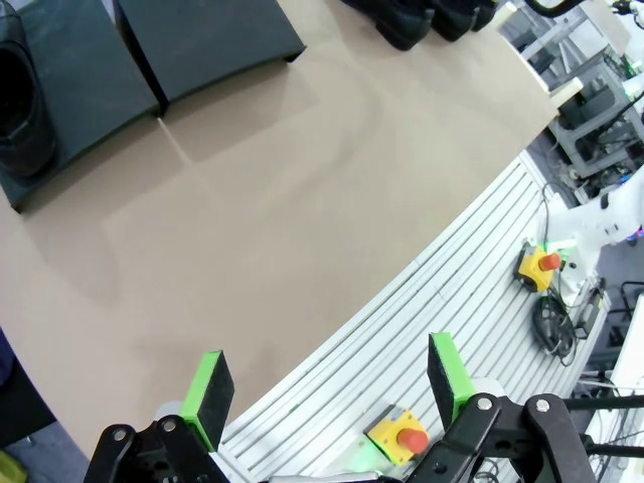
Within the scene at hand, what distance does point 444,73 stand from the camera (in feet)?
2.124

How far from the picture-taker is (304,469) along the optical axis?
0.522m

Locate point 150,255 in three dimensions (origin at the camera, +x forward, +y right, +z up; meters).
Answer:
(0.396, -0.203, -0.009)

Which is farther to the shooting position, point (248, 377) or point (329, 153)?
point (329, 153)

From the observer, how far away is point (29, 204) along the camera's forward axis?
35.0cm

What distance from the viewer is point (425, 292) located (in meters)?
0.674

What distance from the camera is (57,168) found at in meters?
0.318

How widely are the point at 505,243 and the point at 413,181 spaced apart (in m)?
0.376

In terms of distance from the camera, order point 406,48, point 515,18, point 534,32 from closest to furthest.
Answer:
point 406,48
point 534,32
point 515,18

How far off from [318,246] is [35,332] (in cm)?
37.5

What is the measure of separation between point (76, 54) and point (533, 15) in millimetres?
4200

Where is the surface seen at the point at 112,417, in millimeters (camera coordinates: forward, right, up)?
(336, -241, -193)

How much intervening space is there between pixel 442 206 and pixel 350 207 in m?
0.163

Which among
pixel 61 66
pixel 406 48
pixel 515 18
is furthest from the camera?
pixel 515 18

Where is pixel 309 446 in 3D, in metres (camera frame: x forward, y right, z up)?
(0.536, -0.024, -0.324)

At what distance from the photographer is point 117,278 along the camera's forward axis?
1.233ft

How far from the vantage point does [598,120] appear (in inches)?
71.35

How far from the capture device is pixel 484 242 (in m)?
0.755

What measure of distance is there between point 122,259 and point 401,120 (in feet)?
1.539

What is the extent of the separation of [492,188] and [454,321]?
0.344 metres

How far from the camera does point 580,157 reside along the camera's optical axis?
6.877 feet

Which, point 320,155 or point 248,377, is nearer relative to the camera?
point 248,377
